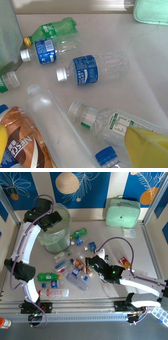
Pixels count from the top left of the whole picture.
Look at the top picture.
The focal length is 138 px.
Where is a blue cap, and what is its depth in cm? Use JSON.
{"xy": [105, 155], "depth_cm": 21.2}
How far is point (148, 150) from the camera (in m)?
0.069
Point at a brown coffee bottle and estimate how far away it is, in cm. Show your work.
Pixel: (21, 140)
Edges: (8, 149), (40, 134)
Size in the image = sqrt((40 - 8)**2 + (149 - 134)**2) = 35 px
Real size ~ 5.7 cm
Depth = focal length * real size / size in the image = 138 * 5.7 / 35 = 22.5 cm
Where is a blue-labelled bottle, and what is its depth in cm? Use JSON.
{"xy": [93, 68], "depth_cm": 29.3}
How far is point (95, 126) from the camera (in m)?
0.238
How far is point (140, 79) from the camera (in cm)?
33.1
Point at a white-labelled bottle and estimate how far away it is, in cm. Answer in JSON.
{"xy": [114, 123], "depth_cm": 22.4}
